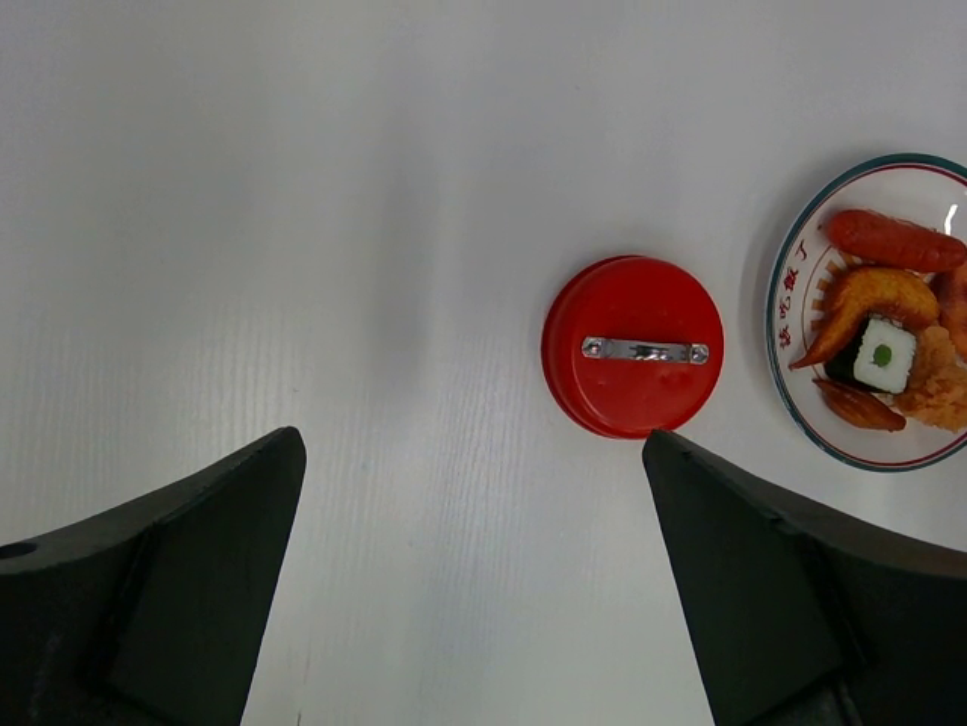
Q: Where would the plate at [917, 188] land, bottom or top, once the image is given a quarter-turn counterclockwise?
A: top
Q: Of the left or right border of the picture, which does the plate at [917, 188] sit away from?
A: left
